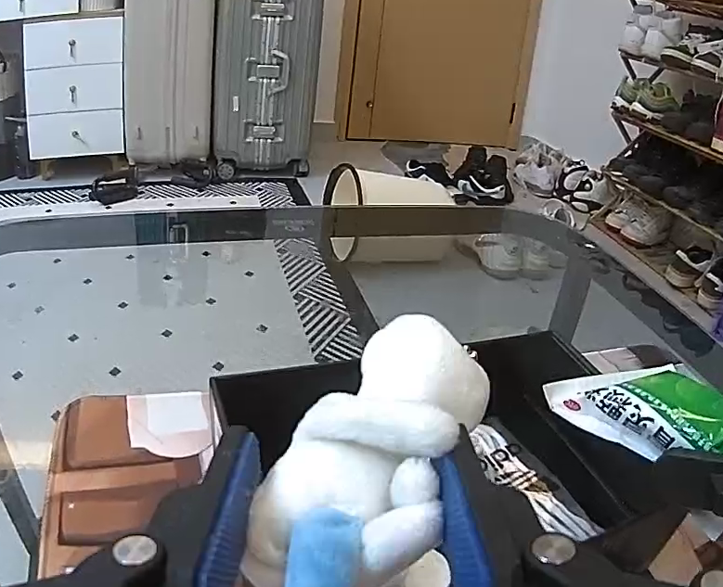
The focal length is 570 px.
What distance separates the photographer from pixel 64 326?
1.198 ft

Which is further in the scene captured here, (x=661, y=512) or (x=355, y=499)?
(x=661, y=512)

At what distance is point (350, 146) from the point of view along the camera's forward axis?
237.9cm

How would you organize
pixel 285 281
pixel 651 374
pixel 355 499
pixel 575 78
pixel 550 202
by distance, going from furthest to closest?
pixel 575 78, pixel 550 202, pixel 285 281, pixel 651 374, pixel 355 499

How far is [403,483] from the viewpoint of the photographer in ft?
0.36

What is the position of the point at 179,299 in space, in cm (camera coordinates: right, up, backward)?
(-13.7, -0.4, -41.6)

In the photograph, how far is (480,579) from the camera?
7.8 cm

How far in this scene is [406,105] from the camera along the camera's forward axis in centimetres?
246.6

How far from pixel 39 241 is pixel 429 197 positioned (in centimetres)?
99.8

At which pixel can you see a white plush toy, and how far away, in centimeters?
(395, 419), 11.6 centimeters

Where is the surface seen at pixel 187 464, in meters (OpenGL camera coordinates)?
(-0.088, -0.087, -0.271)

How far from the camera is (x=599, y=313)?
47.4 cm

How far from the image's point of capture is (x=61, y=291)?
403 mm

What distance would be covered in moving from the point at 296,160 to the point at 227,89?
358mm

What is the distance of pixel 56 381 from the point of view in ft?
1.02

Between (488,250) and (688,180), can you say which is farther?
(688,180)

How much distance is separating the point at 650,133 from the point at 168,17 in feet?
5.42

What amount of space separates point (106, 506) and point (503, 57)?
265.1 cm
